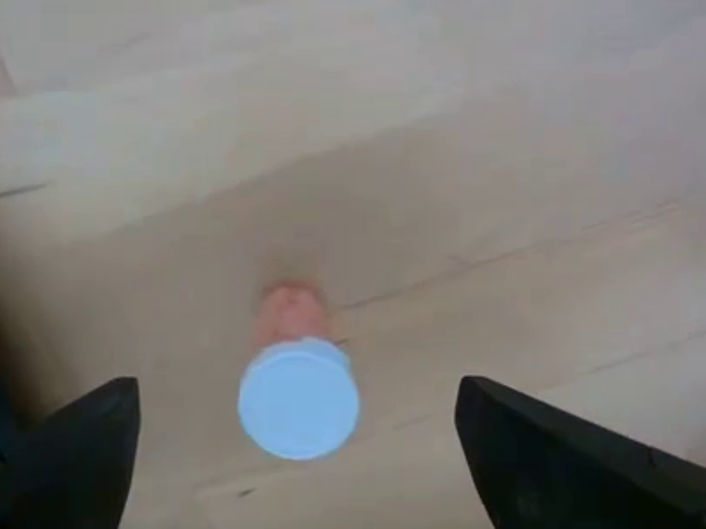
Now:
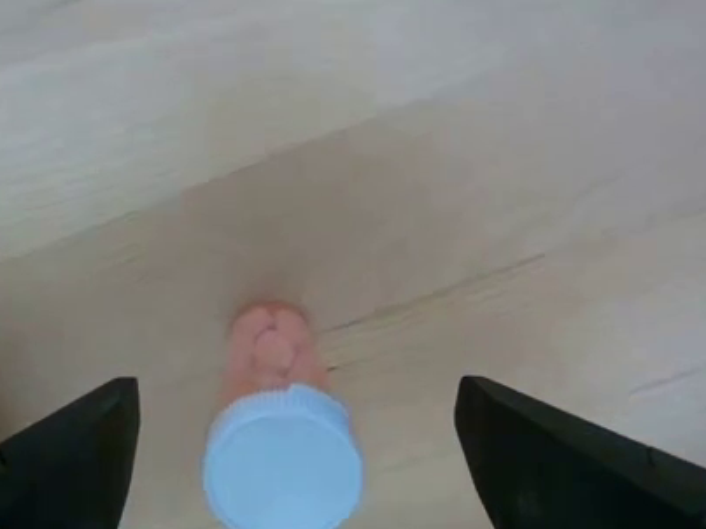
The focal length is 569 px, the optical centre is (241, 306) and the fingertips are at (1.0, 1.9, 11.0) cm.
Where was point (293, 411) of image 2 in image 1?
[307, 354]
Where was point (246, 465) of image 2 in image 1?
[271, 394]
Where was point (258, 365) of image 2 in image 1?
[280, 333]
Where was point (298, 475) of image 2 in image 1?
[310, 404]
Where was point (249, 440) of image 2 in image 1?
[275, 375]
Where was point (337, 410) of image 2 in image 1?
[341, 357]
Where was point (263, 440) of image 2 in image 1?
[286, 376]
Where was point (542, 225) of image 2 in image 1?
[522, 224]
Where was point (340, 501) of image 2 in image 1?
[342, 426]
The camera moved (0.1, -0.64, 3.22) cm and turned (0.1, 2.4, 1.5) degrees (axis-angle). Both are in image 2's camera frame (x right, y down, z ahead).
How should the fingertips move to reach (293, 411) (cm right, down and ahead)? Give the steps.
In image 1: (307, 354)
Lens distortion: small
Without the rotation = (307, 354) rotated by (-0.1, -2.4, -1.5) degrees = (284, 353)
Parallax in y = 353 − 411 = -58 px
Pixels from centre = 353 − 306 = 47 px
Depth = (focal length × move down − pixels from centre × move ahead) / parallax = (569 × (-0.64) − 47 × 3.22) / (-58) = (-364.16 − 151.34) / (-58) = -515.5 / (-58) = 8.9 cm
Right of the camera = (x − centre x) × depth / focal length = (293 − 241) × 8.9 / 569 = 0.8 cm
Down from the camera = (y − centre y) × depth / focal length = (411 − 306) × 8.9 / 569 = 1.6 cm
From the fingertips = (right, down, depth) − fingertips = (0.8, 1.6, 8.9) − (1.0, 1.9, 11.0) = (-0.2, -0.3, -2.1) cm
Is that point where the fingertips would close? yes
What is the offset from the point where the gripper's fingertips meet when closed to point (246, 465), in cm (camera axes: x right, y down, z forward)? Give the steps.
In image 1: (271, 394)
Lens distortion: small
Without the rotation = (271, 394) rotated by (-0.1, -2.4, -1.5) degrees = (249, 394)
Parallax in y = 394 − 465 = -71 px
Pixels from centre = 394 − 306 = 88 px
Depth = (focal length × move down − pixels from centre × move ahead) / parallax = (569 × (-0.64) − 88 × 3.22) / (-71) = (-364.16 − 283.36) / (-71) = -647.52 / (-71) = 9.1 cm
Right of the camera = (x − centre x) × depth / focal length = (246 − 241) × 9.1 / 569 = 0.1 cm
Down from the camera = (y − centre y) × depth / focal length = (465 − 306) × 9.1 / 569 = 2.5 cm
From the fingertips = (right, down, depth) − fingertips = (0.1, 2.5, 9.1) − (1.0, 1.9, 11.0) = (-0.9, 0.6, -1.9) cm
Is that point where the fingertips would close? yes
